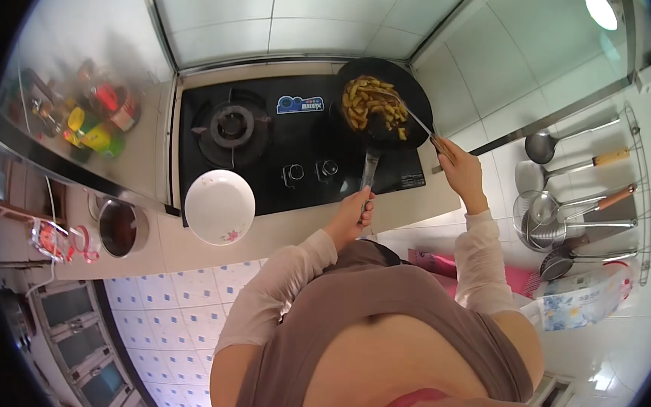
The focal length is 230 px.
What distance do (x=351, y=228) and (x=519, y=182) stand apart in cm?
46.6

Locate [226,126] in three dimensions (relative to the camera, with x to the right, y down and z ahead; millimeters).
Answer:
(-269, -204, 563)

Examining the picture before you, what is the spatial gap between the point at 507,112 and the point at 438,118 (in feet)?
0.908

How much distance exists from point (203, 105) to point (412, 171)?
67.1cm

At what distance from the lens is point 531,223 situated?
410 millimetres

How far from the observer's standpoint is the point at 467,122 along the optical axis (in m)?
0.645

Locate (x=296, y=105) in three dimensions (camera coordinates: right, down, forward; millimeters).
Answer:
(-90, -289, 644)

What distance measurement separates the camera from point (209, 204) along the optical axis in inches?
21.70

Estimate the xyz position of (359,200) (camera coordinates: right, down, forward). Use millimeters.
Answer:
(69, -5, 476)

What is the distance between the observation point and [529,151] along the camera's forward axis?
1.356 feet

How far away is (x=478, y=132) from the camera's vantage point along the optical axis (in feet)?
2.013

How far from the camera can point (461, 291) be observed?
1.243ft

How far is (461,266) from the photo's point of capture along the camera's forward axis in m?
0.403

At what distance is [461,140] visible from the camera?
2.239 feet

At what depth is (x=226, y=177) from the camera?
537mm

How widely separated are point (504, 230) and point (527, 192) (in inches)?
7.22

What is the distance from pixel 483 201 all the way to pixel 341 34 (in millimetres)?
618
